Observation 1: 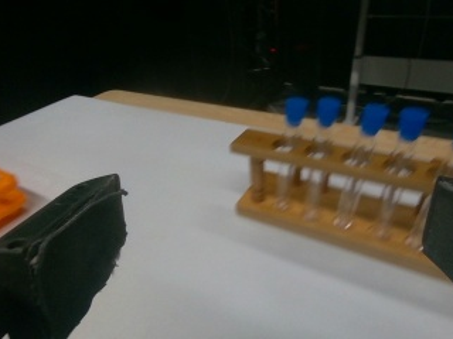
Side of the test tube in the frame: right.
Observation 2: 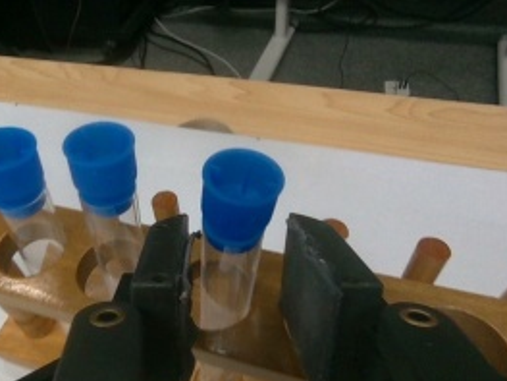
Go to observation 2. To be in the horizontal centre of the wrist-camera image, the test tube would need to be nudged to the right.
